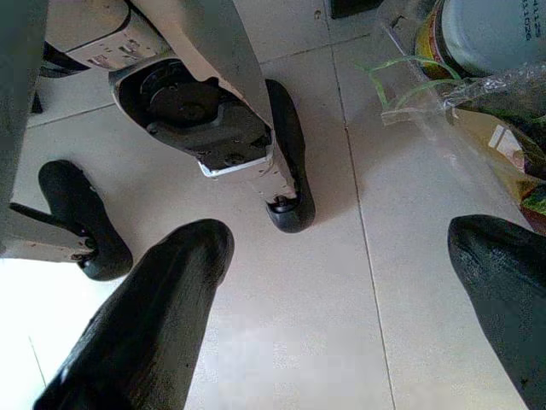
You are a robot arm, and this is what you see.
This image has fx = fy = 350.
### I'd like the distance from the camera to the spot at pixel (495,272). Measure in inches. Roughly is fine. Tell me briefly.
From where the picture was taken, the spot at pixel (495,272) is about 3 in away.

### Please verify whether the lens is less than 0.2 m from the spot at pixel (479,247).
Yep.

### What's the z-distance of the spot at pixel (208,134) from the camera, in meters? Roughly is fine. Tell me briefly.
Seen from the camera, the spot at pixel (208,134) lies at a depth of 0.21 m.

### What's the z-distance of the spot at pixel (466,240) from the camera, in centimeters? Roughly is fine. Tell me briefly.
From the viewpoint of this photo, the spot at pixel (466,240) is 9 cm away.

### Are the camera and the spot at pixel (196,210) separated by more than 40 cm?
Yep.

